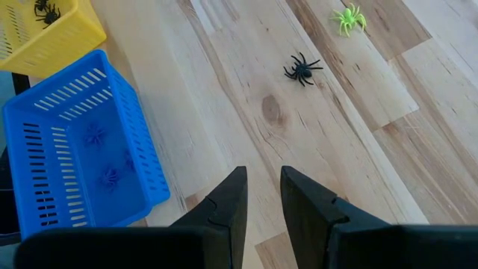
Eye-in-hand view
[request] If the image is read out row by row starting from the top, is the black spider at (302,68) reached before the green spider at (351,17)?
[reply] no
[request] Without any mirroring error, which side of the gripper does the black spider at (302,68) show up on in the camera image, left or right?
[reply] right
